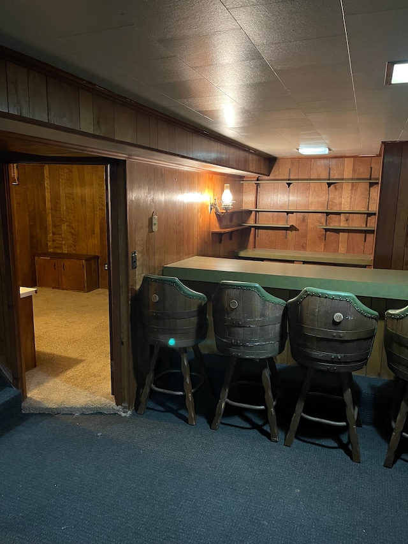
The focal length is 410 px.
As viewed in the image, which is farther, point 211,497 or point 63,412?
point 63,412

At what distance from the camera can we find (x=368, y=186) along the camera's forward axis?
5.37 metres

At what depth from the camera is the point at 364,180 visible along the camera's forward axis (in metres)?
5.30

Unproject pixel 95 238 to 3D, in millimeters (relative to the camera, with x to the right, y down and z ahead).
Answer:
(-1730, -531, 6504)

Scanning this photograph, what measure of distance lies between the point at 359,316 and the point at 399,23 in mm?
1488

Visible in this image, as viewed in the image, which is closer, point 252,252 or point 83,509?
point 83,509

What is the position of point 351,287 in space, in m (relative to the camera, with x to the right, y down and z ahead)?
(0.99, 0.10, 2.72)

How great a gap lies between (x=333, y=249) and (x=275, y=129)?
2.96m

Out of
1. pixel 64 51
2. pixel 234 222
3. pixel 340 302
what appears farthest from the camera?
pixel 234 222

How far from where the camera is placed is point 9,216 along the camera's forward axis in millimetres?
2877

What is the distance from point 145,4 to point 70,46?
0.46 meters

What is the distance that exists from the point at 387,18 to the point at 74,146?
5.55 ft

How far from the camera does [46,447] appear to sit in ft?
8.37

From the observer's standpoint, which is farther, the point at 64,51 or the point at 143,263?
the point at 143,263

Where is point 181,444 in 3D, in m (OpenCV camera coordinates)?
(-0.14, 1.09, 2.58)

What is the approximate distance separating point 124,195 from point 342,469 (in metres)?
2.17

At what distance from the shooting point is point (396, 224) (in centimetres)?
380

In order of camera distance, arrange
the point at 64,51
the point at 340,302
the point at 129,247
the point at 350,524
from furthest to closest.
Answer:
the point at 129,247
the point at 340,302
the point at 350,524
the point at 64,51

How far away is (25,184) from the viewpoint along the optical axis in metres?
6.32

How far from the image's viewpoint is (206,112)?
100 inches

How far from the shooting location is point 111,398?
310 centimetres

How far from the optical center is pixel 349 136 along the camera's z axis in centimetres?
345

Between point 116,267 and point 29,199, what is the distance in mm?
4302
